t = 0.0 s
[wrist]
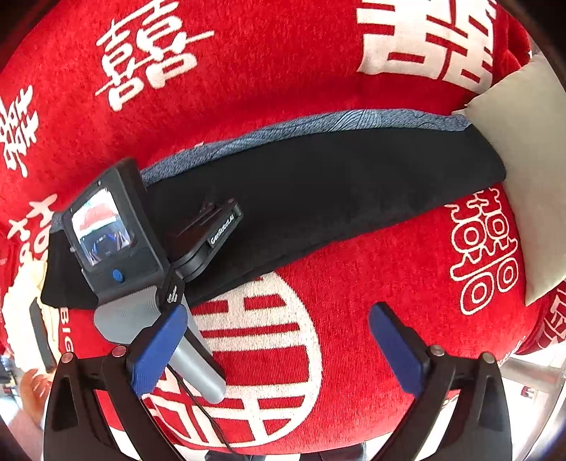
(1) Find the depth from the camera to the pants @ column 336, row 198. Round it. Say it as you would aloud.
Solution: twenty-two centimetres
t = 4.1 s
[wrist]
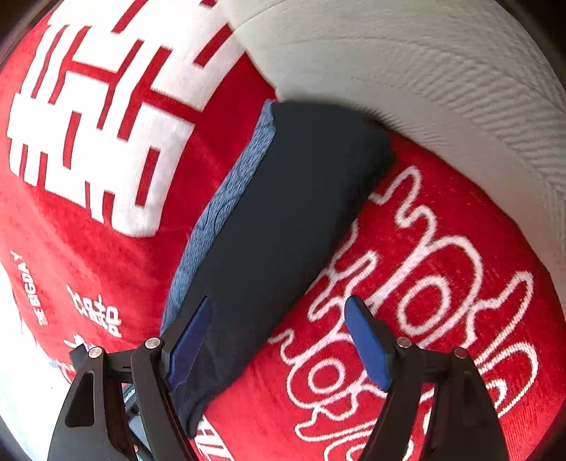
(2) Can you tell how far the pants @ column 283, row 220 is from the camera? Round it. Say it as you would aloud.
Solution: sixteen centimetres
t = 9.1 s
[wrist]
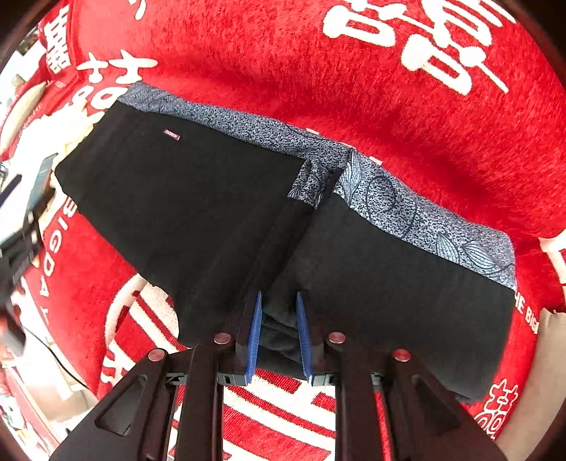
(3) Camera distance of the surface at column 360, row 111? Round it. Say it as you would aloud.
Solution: nineteen centimetres
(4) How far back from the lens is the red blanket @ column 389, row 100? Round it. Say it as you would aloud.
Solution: sixteen centimetres
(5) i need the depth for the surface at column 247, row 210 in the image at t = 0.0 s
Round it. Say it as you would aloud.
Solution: twenty-two centimetres
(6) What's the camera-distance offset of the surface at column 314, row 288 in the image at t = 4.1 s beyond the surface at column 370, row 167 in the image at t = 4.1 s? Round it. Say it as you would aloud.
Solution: three centimetres
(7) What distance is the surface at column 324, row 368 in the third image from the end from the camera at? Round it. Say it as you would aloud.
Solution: nineteen centimetres
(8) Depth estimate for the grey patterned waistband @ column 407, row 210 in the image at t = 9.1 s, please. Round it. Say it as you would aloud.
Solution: fourteen centimetres
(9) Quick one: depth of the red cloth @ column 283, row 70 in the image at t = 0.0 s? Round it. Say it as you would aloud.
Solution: twenty-two centimetres
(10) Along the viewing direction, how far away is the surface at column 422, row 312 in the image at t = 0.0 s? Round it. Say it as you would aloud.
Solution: nineteen centimetres
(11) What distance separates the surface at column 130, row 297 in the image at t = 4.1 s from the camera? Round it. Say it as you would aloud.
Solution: thirty-two centimetres
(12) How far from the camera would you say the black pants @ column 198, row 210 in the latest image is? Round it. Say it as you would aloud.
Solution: eighteen centimetres
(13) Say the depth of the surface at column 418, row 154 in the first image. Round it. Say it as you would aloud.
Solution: twenty-two centimetres
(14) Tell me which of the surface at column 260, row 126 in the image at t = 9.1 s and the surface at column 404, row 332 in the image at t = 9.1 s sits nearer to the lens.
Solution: the surface at column 404, row 332 in the image at t = 9.1 s
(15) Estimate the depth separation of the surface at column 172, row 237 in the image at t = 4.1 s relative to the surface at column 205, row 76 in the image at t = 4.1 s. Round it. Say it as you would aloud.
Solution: twelve centimetres
